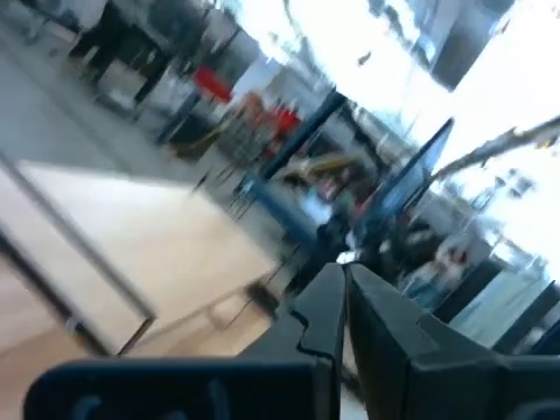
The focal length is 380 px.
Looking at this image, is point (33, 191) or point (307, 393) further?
point (33, 191)

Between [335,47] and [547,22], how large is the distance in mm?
1719

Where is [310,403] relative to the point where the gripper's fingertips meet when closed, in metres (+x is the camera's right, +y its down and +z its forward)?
(-0.016, -0.002, -0.073)

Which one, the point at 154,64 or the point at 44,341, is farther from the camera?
the point at 154,64

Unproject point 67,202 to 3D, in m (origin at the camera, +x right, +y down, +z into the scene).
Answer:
(-0.195, -0.007, 0.364)

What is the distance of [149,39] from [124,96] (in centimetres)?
75.7

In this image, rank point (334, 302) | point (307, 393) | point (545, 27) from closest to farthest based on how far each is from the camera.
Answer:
point (307, 393) → point (334, 302) → point (545, 27)

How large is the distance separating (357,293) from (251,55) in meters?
4.417

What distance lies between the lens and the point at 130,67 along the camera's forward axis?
472.6cm

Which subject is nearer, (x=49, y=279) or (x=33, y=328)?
(x=49, y=279)

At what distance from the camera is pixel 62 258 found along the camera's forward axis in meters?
0.295

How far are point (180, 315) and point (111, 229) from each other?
0.112m

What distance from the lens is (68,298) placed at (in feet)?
0.882

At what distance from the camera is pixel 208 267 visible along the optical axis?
448 mm

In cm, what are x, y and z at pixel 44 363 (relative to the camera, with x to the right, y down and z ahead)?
(-23.2, 15.2, 39.0)

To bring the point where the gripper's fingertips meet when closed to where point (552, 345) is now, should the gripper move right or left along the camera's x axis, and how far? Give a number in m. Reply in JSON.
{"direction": "right", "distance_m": 0.533}

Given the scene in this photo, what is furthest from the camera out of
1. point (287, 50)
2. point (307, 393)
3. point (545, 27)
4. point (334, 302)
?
point (287, 50)

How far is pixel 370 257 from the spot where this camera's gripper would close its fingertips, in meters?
0.547

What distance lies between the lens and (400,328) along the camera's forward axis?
6.5cm

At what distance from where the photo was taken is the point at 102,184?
439 mm

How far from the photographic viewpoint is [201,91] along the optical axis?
4393mm

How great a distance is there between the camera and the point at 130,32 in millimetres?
4690

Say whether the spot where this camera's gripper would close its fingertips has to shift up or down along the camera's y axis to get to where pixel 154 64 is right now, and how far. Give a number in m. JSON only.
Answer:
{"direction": "up", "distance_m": 1.741}

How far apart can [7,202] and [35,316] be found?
0.182 meters

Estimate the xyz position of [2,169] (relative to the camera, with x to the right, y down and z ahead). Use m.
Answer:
(-0.230, -0.034, 0.333)

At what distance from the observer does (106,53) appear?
4.836m

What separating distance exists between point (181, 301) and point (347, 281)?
0.294 m
